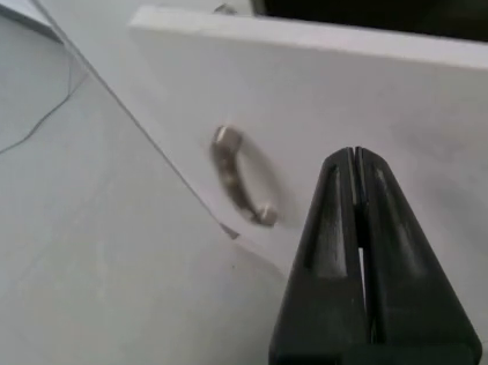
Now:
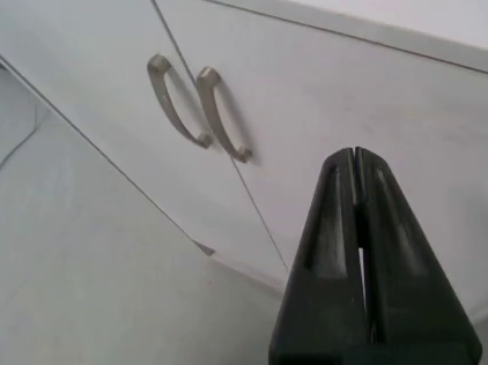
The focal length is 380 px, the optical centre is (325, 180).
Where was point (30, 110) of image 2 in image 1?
[64, 77]
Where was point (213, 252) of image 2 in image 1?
[237, 235]
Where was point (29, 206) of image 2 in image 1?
[57, 173]
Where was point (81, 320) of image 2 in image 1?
[100, 293]
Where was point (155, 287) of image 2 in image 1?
[176, 267]
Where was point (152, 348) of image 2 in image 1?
[168, 329]
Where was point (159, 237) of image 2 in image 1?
[183, 216]
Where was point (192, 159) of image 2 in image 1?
hidden
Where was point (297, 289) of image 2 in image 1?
on the gripper
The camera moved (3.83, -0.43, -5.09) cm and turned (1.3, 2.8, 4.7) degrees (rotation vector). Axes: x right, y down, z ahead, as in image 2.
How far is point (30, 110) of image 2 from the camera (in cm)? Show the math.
In image 1: (64, 77)
Lens distortion: small
Without the rotation = (64, 77) rotated by (-1.3, -2.8, -4.7) degrees = (30, 106)
Shift in y = 106 - 110 = -4 px, too small to triangulate
Depth by eye ~ 131.0 cm
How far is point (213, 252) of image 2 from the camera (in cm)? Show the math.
In image 1: (237, 235)
Lens distortion: small
Without the rotation = (237, 235) rotated by (-1.3, -2.8, -4.7) degrees = (222, 252)
Shift in x = 222 - 213 = 9 px, too small to triangulate
Depth by eye ~ 99.9 cm
